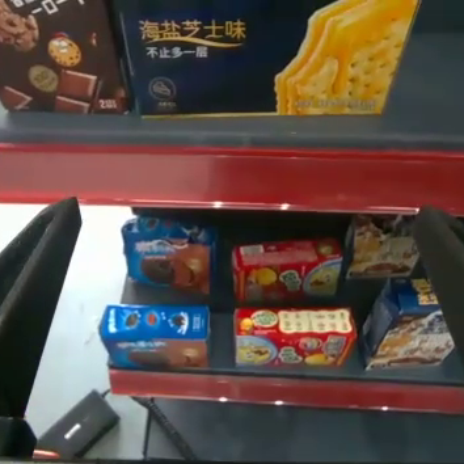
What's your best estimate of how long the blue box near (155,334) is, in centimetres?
Approximately 12.1 cm
